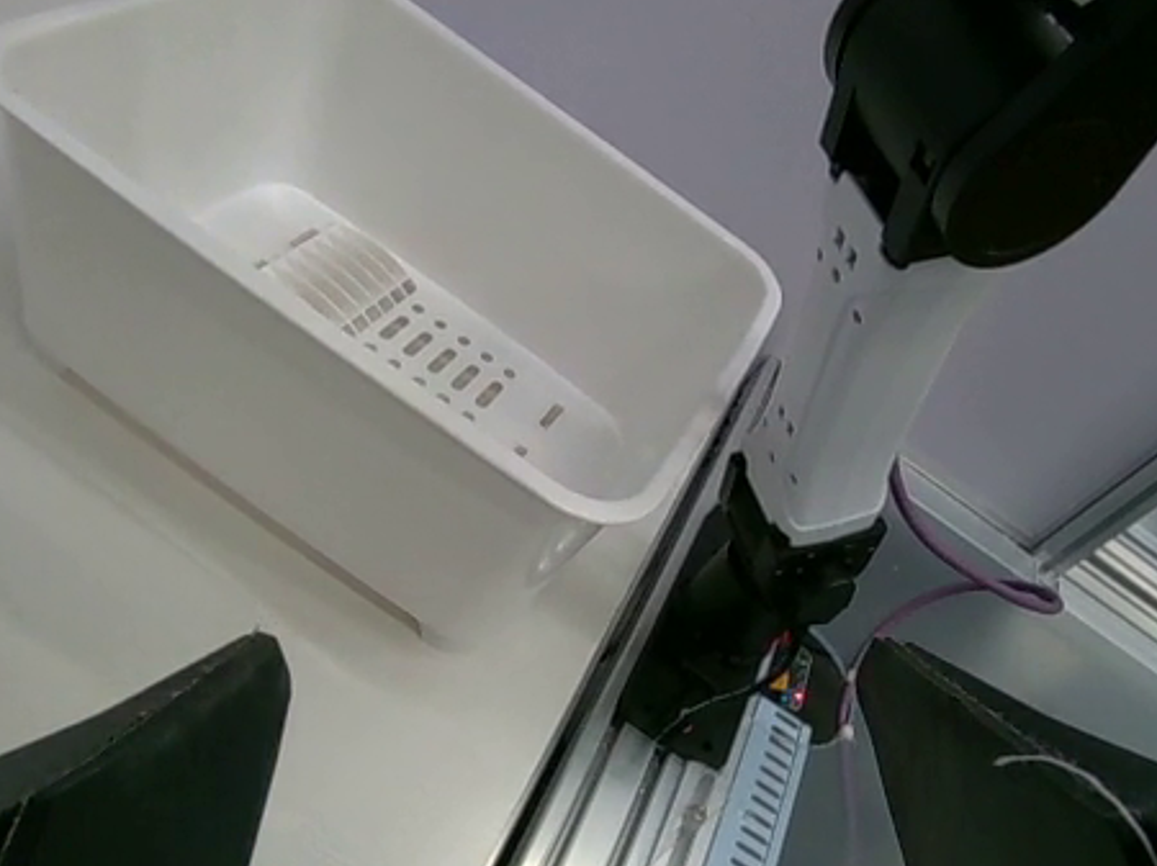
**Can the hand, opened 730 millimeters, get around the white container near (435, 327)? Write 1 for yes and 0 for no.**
1

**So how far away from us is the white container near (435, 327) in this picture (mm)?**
654 millimeters

